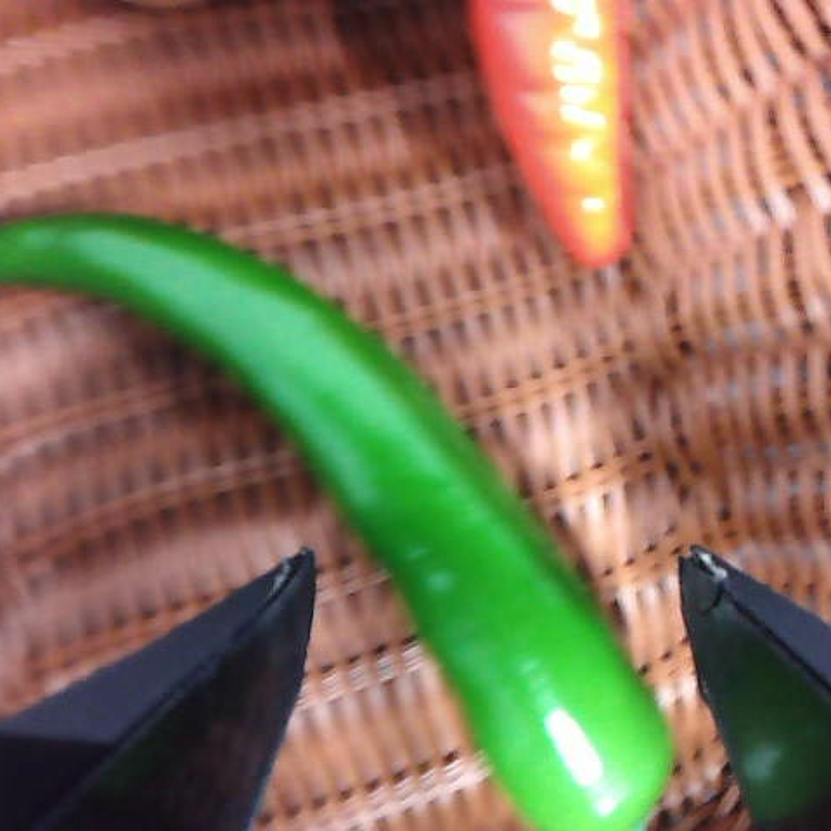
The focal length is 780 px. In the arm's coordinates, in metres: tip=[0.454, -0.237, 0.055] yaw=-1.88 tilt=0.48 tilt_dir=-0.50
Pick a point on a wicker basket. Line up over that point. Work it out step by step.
Wicker basket: pixel (786, 390)
Spot straight below the gripper: (500, 575)
Gap right in the image ~ 0.051 m
Gap up in the image ~ 0.032 m
Image right, in the arm's axes = (cos(yaw), sin(yaw)) = (cos(-1.88), sin(-1.88)) = (-0.304, -0.953)
Image up, in the arm's axes = (-sin(yaw), cos(yaw)) = (0.953, -0.304)
Move = gap right * image right + gap up * image up = 0.051 * (-0.304, -0.953) + 0.032 * (0.953, -0.304) = (0.015, -0.058) m
Target = tip + move = (0.454, -0.237) + (0.015, -0.058) = (0.469, -0.295) m
Length of the move = sqrt(0.015**2 + (-0.058)**2) = 0.060 m
Lined up before moving (within 0.02 m)? 0.060 >= 0.02, so no
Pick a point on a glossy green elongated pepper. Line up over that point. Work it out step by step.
Glossy green elongated pepper: pixel (566, 726)
Spot straight below the gripper: (500, 575)
Gap right in the image ~ 0.010 m
Gap up in the image ~ -0.023 m
Image right, in the arm's axes = (cos(yaw), sin(yaw)) = (cos(-1.88), sin(-1.88)) = (-0.304, -0.953)
Image up, in the arm's axes = (-sin(yaw), cos(yaw)) = (0.953, -0.304)
Move = gap right * image right + gap up * image up = 0.010 * (-0.304, -0.953) + (-0.023) * (0.953, -0.304) = (-0.025, -0.003) m
Target = tip + move = (0.454, -0.237) + (-0.025, -0.003) = (0.429, -0.240) m
Length of the move = sqrt((-0.025)**2 + (-0.003)**2) = 0.025 m
Lined up before moving (within 0.02 m)? 0.025 >= 0.02, so no
